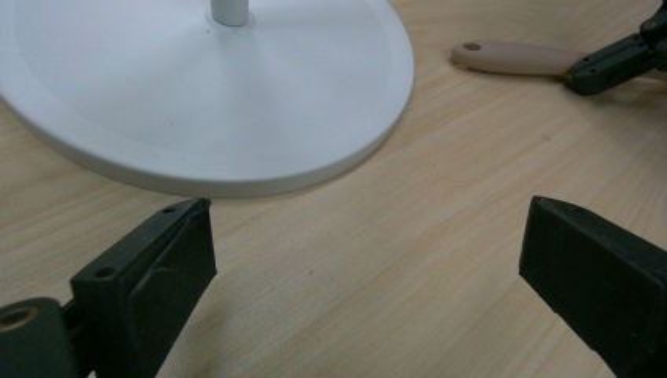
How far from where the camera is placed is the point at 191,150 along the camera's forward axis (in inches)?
5.31

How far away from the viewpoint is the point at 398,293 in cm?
13.7

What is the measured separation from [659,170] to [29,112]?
13.41 inches

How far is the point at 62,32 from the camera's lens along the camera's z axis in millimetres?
148

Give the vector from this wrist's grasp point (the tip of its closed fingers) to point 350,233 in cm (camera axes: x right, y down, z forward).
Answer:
(-0.3, 1.1, 3.2)

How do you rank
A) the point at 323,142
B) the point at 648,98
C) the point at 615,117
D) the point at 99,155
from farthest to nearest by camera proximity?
the point at 648,98, the point at 615,117, the point at 323,142, the point at 99,155

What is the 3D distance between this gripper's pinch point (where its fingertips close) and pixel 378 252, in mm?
37

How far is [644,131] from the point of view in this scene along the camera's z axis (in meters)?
0.242

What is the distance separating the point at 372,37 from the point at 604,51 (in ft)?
0.537

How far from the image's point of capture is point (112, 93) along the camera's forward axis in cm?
13.9

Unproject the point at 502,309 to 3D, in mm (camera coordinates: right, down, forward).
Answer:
(72, 51, 144)

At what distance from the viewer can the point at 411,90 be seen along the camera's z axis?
18.7cm

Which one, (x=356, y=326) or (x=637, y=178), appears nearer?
(x=356, y=326)

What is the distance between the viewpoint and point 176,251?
74mm

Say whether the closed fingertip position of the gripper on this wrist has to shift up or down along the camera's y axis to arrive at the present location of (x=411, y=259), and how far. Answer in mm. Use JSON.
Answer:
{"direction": "down", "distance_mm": 22}

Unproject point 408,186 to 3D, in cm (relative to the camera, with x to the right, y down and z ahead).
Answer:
(3.6, -0.1, 16.6)

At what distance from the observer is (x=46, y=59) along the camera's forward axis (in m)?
0.139

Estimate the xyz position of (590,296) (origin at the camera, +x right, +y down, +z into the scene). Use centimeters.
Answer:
(5.5, 2.3, 7.2)

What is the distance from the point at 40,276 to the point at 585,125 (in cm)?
30.1

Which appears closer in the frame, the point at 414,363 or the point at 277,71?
the point at 414,363

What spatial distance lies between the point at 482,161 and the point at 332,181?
0.289 ft

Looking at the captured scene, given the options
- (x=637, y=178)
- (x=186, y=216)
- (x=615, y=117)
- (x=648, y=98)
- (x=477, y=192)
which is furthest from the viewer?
(x=648, y=98)

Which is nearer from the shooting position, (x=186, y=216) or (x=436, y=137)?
(x=186, y=216)

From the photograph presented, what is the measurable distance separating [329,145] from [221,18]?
0.295 feet

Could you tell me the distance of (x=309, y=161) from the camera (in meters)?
0.146

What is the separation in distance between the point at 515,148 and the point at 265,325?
0.551 feet

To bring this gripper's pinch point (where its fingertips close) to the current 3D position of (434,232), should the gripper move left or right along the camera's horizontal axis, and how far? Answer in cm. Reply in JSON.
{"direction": "right", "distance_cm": 3.7}
